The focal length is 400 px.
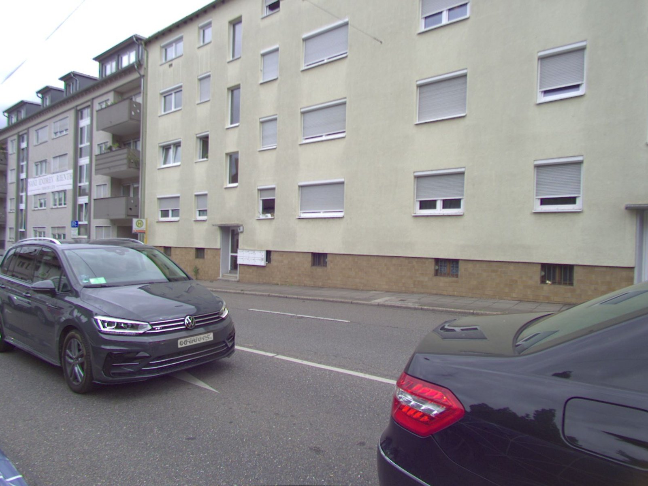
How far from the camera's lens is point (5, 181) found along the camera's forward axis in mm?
40971

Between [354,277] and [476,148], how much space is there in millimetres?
5728

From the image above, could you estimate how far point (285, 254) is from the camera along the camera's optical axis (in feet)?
54.4

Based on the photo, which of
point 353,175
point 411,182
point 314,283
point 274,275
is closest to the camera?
point 411,182

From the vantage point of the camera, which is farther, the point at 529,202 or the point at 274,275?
the point at 274,275

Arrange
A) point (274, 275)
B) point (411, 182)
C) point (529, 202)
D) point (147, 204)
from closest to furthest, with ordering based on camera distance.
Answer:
1. point (529, 202)
2. point (411, 182)
3. point (274, 275)
4. point (147, 204)

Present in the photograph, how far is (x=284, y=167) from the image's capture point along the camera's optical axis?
16.6 meters

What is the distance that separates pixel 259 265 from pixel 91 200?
673 inches

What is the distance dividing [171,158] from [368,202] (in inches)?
504

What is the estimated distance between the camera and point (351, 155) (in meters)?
14.8

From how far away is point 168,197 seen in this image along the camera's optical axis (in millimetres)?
21586

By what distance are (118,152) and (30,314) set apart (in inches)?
828

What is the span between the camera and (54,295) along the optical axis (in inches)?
175

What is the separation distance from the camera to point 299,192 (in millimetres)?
16245

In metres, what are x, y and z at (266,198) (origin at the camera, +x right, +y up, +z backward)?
(-2.49, 1.86, -17.39)

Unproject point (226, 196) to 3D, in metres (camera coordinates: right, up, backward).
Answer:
(-4.59, 2.13, -18.75)

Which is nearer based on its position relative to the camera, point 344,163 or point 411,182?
point 411,182

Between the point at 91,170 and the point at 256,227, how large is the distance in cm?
1699

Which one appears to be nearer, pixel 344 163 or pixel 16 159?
pixel 344 163

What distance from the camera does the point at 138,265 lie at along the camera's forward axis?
20.5ft

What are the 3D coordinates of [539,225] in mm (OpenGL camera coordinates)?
(5793, 463, -11236)

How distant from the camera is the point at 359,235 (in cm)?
1450

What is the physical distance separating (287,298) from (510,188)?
24.4 feet
